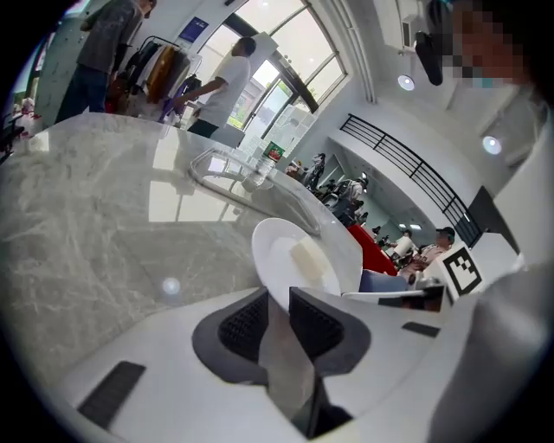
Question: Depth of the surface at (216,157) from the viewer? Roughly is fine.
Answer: 0.3 m

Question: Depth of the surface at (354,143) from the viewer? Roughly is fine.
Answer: 3.6 m

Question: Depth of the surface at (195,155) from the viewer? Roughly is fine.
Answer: 0.3 m

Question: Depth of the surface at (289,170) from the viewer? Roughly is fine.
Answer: 3.6 m

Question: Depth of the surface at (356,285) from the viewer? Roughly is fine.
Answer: 0.3 m

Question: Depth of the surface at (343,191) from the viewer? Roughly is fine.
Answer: 2.5 m

